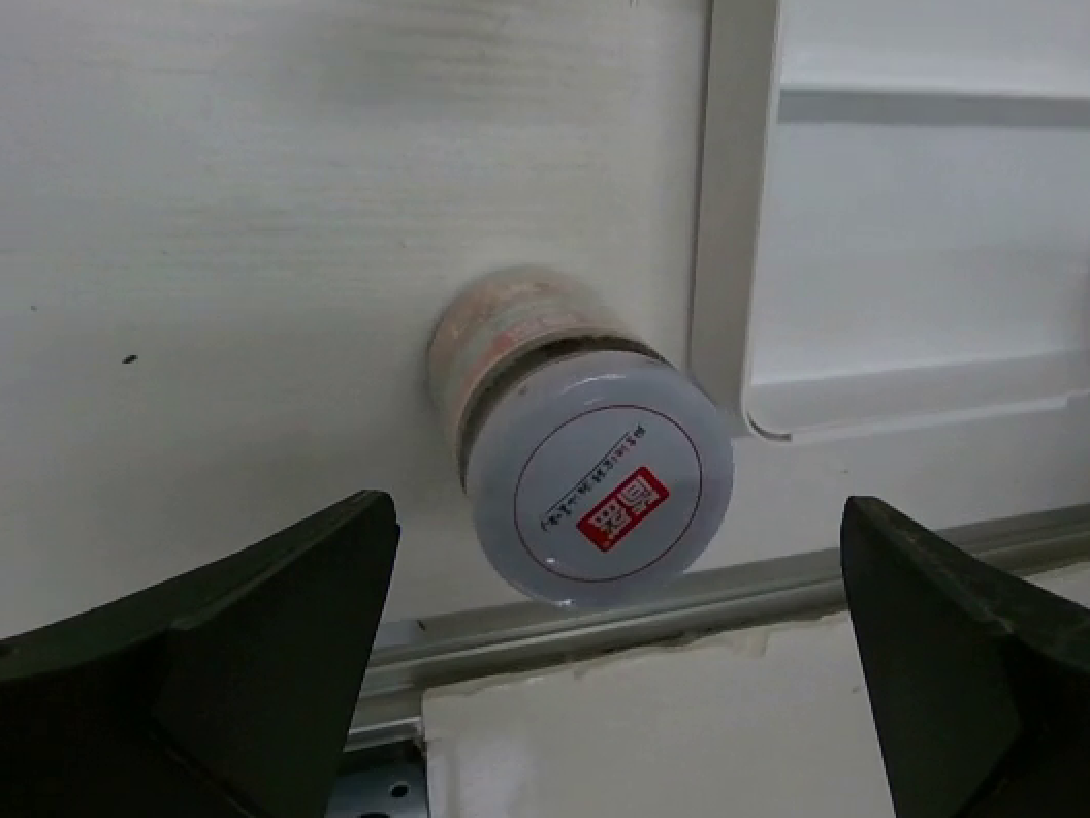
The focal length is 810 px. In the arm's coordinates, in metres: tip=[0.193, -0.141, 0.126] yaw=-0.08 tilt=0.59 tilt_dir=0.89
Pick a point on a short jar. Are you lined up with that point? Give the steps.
Short jar: pixel (593, 469)
Where the gripper would land: (570, 448)
Offset right in the picture: about 0.005 m
Offset up in the picture: about -0.006 m
Picture right, in the arm's axes = (cos(yaw), sin(yaw)) = (cos(-0.08), sin(-0.08)) = (0.997, -0.080)
Picture up, in the arm's axes = (-sin(yaw), cos(yaw)) = (0.080, 0.997)
Move = offset right * picture right + offset up * picture up = 0.005 * (0.997, -0.080) + (-0.006) * (0.080, 0.997) = (0.005, -0.006) m
Target = tip + move = (0.193, -0.141) + (0.005, -0.006) = (0.198, -0.147) m
Distance to move = sqrt(0.005^2 + (-0.006)^2) = 0.008 m
Lined up (within 0.02 m)? 0.008 < 0.02, so yes
